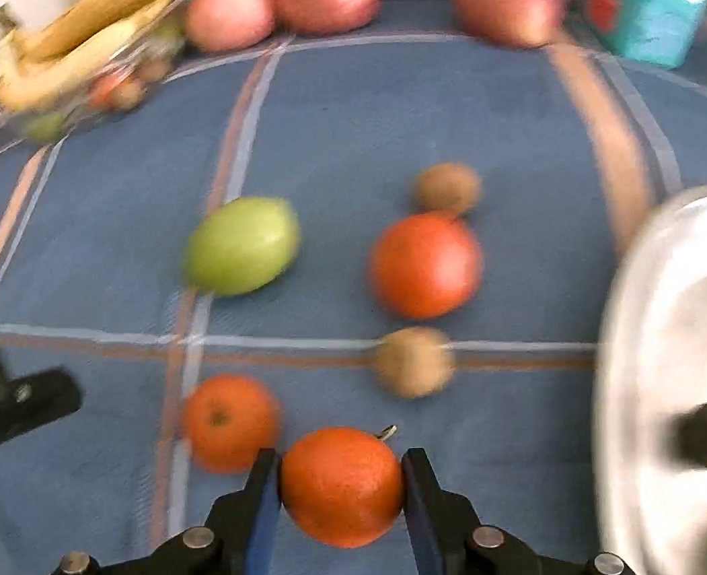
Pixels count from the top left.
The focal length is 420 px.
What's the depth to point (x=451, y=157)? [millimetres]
Approximately 189 mm.
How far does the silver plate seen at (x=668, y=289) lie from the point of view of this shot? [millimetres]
The camera is 139 mm from the silver plate seen at (x=668, y=289).
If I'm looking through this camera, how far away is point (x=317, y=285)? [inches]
About 6.7 in from the camera.
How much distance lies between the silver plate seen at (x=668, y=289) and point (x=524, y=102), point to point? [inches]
Just about 4.8 in.
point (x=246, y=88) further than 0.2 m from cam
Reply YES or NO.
YES
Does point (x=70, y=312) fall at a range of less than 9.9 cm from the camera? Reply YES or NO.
NO
